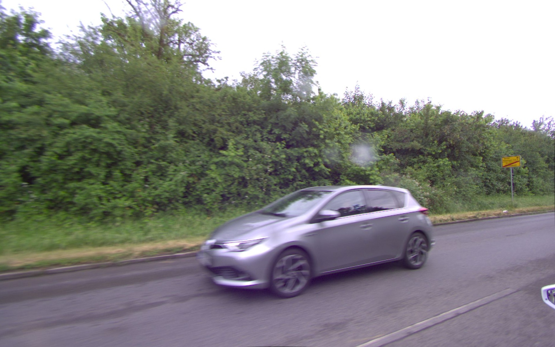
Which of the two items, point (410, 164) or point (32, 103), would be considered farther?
point (410, 164)

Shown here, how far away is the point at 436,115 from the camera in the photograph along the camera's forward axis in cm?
1751

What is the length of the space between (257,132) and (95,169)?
6107 millimetres

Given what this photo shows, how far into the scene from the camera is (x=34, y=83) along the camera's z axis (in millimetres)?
9026

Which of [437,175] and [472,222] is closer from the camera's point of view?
[472,222]

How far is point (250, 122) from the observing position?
12535 millimetres

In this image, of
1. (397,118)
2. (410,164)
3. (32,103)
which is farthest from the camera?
(397,118)

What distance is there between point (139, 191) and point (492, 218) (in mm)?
13430

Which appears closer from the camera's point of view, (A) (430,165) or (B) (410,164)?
(A) (430,165)

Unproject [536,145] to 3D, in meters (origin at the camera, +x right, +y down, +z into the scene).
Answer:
(22.55, -2.49, 24.95)

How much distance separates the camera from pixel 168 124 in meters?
11.4

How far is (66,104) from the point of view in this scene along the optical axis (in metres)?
8.40

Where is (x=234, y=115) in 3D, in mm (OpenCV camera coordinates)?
(-2007, -2561, 12570)

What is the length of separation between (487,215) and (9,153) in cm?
1728

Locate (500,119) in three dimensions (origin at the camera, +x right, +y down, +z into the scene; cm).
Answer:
(2351, -576, 3027)

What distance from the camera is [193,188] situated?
34.1 feet

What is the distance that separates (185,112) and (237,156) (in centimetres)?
247

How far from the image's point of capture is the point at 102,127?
8.75 metres

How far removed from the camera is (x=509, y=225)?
31.5 feet

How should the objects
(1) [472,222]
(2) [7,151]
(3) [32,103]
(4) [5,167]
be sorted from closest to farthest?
(4) [5,167]
(2) [7,151]
(3) [32,103]
(1) [472,222]

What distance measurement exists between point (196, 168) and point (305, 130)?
539cm

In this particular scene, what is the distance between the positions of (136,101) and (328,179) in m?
8.80

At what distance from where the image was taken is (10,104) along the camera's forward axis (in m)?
7.75
